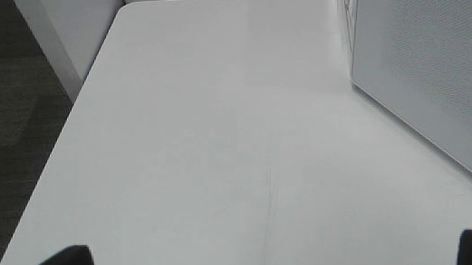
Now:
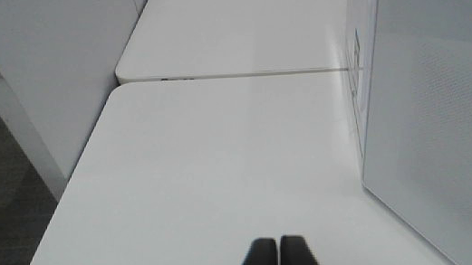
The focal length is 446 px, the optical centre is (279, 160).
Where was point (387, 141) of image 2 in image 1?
[372, 33]
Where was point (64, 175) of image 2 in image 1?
[80, 77]
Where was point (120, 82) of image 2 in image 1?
[126, 2]
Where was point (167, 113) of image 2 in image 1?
[171, 27]
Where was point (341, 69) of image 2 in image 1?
out of view
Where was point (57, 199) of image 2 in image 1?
[73, 99]
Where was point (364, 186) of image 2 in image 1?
[352, 83]
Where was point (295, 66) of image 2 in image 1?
out of view
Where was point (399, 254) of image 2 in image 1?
[380, 138]
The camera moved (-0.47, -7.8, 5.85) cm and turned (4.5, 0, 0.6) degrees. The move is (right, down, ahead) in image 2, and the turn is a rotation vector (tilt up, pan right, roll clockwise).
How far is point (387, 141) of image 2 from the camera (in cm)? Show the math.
Match in image 1: (372, 33)
Lens distortion: small
With the camera's turn undone = (372, 33) rotated by (-4.5, 0, -0.6) degrees = (369, 69)
Shift in y = 69 - 141 = -72 px
Pixels from centre = 69 - 160 = -91 px
Depth = (focal length · move down - pixels from centre · move ahead) / shift = (446 · (-7.8) - (-91) · 5.85) / (-72) = (-3478.8 - (-532.35)) / (-72) = -2946.45 / (-72) = 40.9 cm
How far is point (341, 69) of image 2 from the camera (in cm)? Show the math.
Match in image 1: out of view, so can't triangulate
Estimated depth ≈ 67.6 cm
